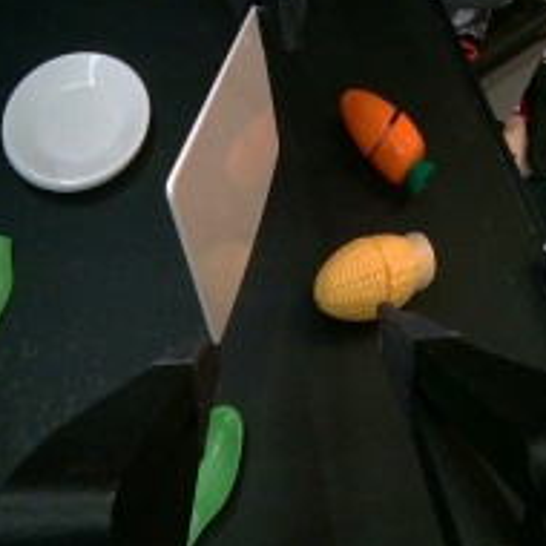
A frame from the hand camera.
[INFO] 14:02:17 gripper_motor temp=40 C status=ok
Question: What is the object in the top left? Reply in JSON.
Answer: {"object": "white plate"}

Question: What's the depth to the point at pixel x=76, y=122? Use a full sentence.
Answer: The point at pixel x=76, y=122 has a depth from the camera of 33.8 cm.

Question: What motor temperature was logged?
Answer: The logged motor temperature was 40 C.

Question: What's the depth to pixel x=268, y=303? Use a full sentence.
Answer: From the viewpoint of this photo, pixel x=268, y=303 is 29.7 cm away.

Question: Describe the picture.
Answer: A dark gripper is over a black surface with a toy carrot, a toy corn cob, a white round dish, green leaf-shaped pieces and a thin pale panel standing on edge.

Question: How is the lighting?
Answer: Dim, slightly blurry image

